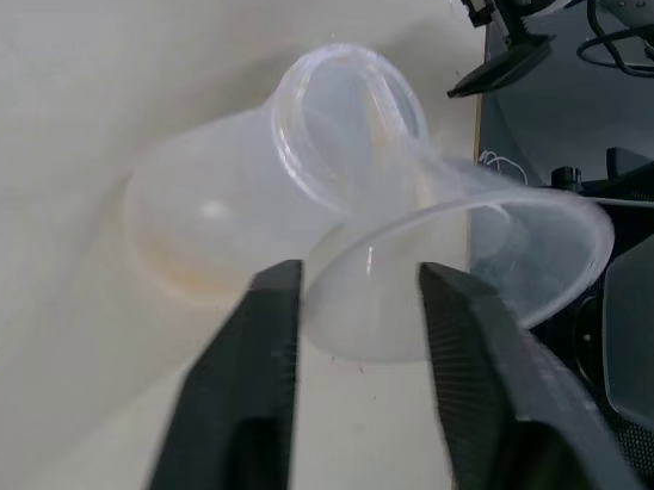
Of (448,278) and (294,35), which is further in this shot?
(294,35)

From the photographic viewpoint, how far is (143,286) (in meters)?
0.213

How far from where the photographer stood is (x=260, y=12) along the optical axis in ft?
0.887

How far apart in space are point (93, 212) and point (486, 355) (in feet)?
0.630

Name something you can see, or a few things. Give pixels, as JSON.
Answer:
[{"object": "bottle", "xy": [210, 230]}]

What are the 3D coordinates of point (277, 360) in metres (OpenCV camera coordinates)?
(-0.007, 0.016, 0.065)

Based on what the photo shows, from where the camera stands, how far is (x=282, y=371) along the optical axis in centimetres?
6.4

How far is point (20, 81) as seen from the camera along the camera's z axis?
7.96 inches

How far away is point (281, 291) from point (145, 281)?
154 mm

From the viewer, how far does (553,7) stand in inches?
10.83

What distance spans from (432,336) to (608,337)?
475 millimetres

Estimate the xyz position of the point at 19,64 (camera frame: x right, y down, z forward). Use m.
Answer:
(-0.134, -0.079, 0.203)

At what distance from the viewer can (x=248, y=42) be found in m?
0.262

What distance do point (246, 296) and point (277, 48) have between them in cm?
22.6

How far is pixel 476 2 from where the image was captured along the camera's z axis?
29.2 cm

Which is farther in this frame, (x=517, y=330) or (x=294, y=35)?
(x=294, y=35)

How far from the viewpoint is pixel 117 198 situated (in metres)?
0.213
